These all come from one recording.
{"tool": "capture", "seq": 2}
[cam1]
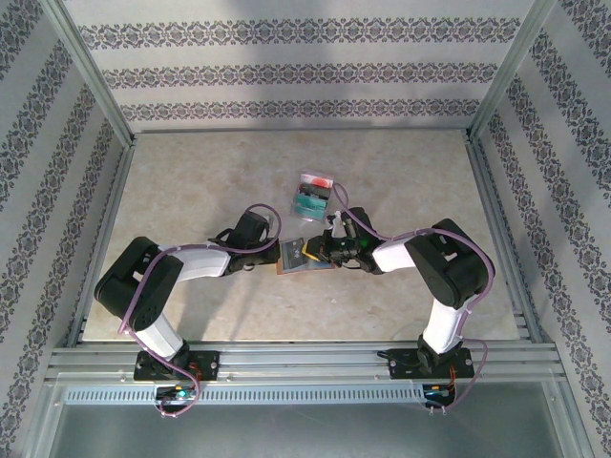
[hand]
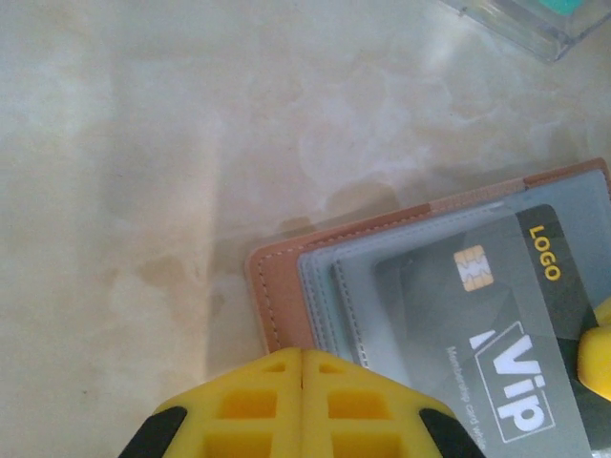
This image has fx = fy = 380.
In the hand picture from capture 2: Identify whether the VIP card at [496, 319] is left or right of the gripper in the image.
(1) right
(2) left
(1)

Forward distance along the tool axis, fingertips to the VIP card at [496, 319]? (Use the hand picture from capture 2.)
0.013 m

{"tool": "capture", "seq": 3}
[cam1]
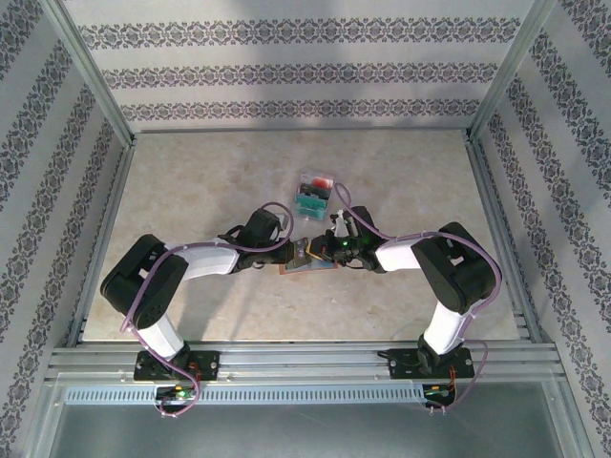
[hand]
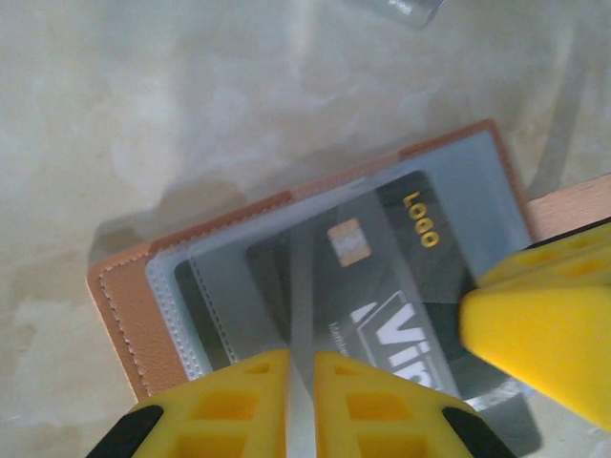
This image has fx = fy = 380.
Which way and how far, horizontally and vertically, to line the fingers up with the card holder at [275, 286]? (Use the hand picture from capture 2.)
0.007 m left, then 0.017 m up

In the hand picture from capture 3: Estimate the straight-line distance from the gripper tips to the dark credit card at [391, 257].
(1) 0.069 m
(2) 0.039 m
(2)

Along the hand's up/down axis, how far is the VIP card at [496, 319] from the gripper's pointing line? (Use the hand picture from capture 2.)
0.005 m up

